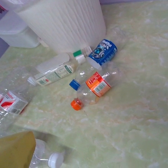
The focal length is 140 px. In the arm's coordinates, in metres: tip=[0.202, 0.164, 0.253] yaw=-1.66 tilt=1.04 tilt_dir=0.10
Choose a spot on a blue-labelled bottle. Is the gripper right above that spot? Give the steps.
Blue-labelled bottle: at (103, 52)
Spot straight below the gripper: (140, 160)
Error right in the image ≈ -0.056 m
Error up in the image ≈ 0.270 m
Image right, in the arm's axes = (cos(yaw), sin(yaw)) = (cos(-1.66), sin(-1.66)) = (-0.089, -0.996)
Image up, in the arm's axes = (-sin(yaw), cos(yaw)) = (0.996, -0.089)
Move = error right × image right + error up × image up = -0.056 × (-0.089, -0.996) + 0.270 × (0.996, -0.089) = (0.274, 0.032) m
New position = tip + move = (0.202, 0.164) + (0.274, 0.032) = (0.476, 0.196) m
Distance to move = √(0.274² + 0.032²) = 0.276 m
Lined up (within 0.02 m)? 0.276 ≥ 0.02, so no
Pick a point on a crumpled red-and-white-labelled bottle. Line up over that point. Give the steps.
Crumpled red-and-white-labelled bottle: at (7, 101)
Spot straight below the gripper: (140, 160)
Error right in the image ≈ -0.348 m
Error up in the image ≈ 0.157 m
Image right, in the arm's axes = (cos(yaw), sin(yaw)) = (cos(-1.66), sin(-1.66)) = (-0.089, -0.996)
Image up, in the arm's axes = (-sin(yaw), cos(yaw)) = (0.996, -0.089)
Move = error right × image right + error up × image up = -0.348 × (-0.089, -0.996) + 0.157 × (0.996, -0.089) = (0.187, 0.333) m
New position = tip + move = (0.202, 0.164) + (0.187, 0.333) = (0.389, 0.497) m
Distance to move = √(0.187² + 0.333²) = 0.382 m
Lined up before moving (within 0.02 m)? 0.382 ≥ 0.02, so no
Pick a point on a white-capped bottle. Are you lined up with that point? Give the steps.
White-capped bottle: at (47, 157)
Spot straight below the gripper: (140, 160)
Error right in the image ≈ -0.206 m
Error up in the image ≈ 0.010 m
Image right, in the arm's axes = (cos(yaw), sin(yaw)) = (cos(-1.66), sin(-1.66)) = (-0.089, -0.996)
Image up, in the arm's axes = (-sin(yaw), cos(yaw)) = (0.996, -0.089)
Move = error right × image right + error up × image up = -0.206 × (-0.089, -0.996) + 0.010 × (0.996, -0.089) = (0.028, 0.204) m
New position = tip + move = (0.202, 0.164) + (0.028, 0.204) = (0.230, 0.368) m
Distance to move = √(0.028² + 0.204²) = 0.206 m
Lined up (within 0.02 m)? 0.206 ≥ 0.02, so no
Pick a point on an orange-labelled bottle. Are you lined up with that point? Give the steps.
Orange-labelled bottle: at (97, 84)
Spot straight below the gripper: (140, 160)
Error right in the image ≈ -0.072 m
Error up in the image ≈ 0.163 m
Image right, in the arm's axes = (cos(yaw), sin(yaw)) = (cos(-1.66), sin(-1.66)) = (-0.089, -0.996)
Image up, in the arm's axes = (-sin(yaw), cos(yaw)) = (0.996, -0.089)
Move = error right × image right + error up × image up = -0.072 × (-0.089, -0.996) + 0.163 × (0.996, -0.089) = (0.169, 0.057) m
New position = tip + move = (0.202, 0.164) + (0.169, 0.057) = (0.371, 0.221) m
Distance to move = √(0.169² + 0.057²) = 0.178 m
Lined up (within 0.02 m)? 0.178 ≥ 0.02, so no
